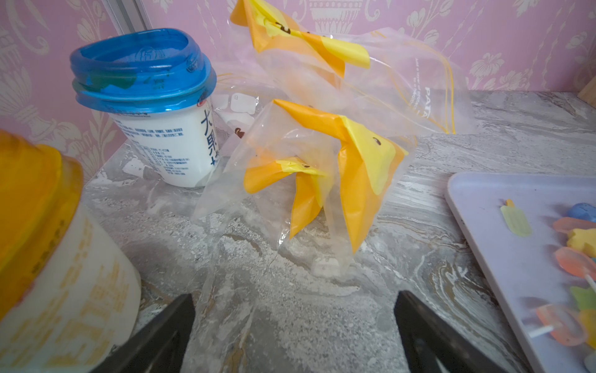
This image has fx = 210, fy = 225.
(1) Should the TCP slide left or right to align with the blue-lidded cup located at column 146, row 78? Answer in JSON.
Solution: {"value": "left"}
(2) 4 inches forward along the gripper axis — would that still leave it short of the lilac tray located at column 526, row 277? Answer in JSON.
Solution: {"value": false}
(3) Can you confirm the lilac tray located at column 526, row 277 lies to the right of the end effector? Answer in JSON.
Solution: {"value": true}
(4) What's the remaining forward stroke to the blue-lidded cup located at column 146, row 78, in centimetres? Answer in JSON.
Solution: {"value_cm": 9.3}
